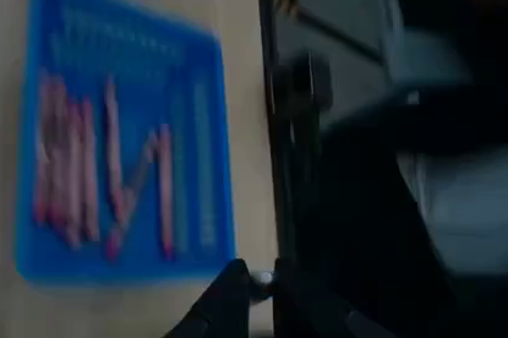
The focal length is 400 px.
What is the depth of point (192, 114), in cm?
26.5
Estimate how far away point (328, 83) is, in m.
0.323
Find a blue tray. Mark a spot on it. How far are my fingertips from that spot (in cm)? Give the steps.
Where the fingertips would meet: pixel (260, 280), depth ≈ 11.0 cm
Blue tray: pixel (97, 39), depth ≈ 23.5 cm
Forward = object depth − fingertip depth = 23.5 − 11.0 = 12.5 cm
Right of the fingertips ≈ -8.5 cm
Down from the fingertips ≈ -12.1 cm
Total distance = √(forward² + right² + down²) = √(12.5² + (-8.5)² + (-12.1)²) = 19.4 cm
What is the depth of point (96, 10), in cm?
21.6
